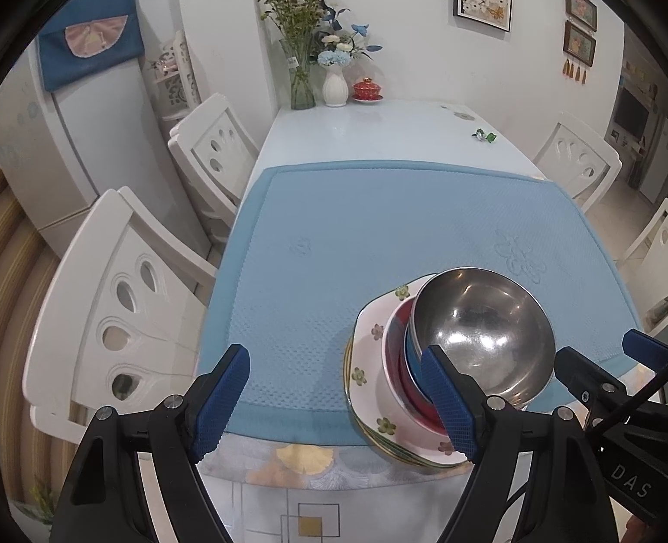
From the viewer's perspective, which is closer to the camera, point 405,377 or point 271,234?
point 405,377

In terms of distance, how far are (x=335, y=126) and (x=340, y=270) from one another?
0.540 m

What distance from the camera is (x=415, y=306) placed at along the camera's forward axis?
170 mm

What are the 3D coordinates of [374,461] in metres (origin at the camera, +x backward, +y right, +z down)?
(-0.206, 0.040, 0.184)

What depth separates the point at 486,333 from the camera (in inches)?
7.07

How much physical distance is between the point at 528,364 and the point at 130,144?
1207 millimetres

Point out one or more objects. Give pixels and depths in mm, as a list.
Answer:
- steel bowl (483, 330): 181 mm
- blue mat (379, 231): 392 mm
- red bowl (397, 330): 187 mm
- blue bowl (412, 356): 153 mm

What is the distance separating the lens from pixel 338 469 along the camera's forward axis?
0.204m

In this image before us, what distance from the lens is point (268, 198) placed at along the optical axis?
0.459 meters

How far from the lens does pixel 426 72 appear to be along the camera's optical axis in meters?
0.787

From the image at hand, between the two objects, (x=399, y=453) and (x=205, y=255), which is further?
(x=205, y=255)

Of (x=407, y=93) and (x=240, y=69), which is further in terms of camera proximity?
(x=407, y=93)

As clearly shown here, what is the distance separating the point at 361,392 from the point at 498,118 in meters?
1.301

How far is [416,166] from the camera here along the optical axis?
0.504m

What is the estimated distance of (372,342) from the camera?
0.240 metres

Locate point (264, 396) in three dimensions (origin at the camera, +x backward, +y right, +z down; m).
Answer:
(-0.250, -0.073, 0.131)

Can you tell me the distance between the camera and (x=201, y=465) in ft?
0.670

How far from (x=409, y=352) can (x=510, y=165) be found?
0.663 meters
